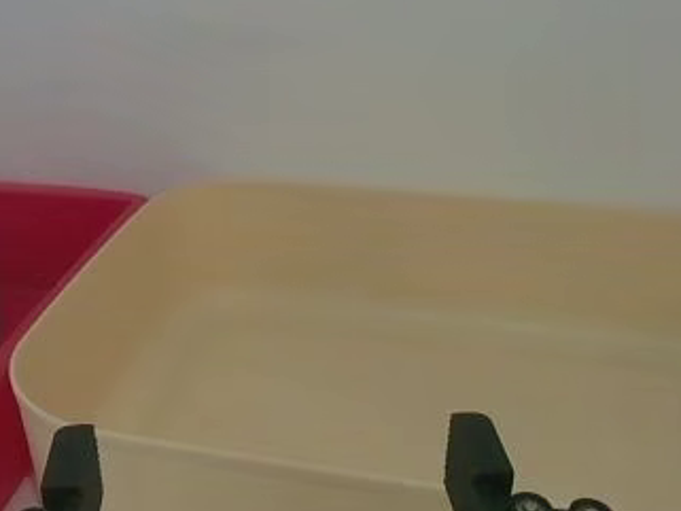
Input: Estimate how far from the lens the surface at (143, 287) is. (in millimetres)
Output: 442 millimetres
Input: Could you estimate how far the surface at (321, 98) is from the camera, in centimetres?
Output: 49.1 centimetres
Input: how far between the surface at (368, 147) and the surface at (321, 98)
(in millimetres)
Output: 40 millimetres
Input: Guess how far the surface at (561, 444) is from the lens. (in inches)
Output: 16.2 inches
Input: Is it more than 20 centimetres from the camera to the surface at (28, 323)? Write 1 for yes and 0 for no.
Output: 1
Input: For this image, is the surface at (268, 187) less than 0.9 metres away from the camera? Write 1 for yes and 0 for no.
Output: 1
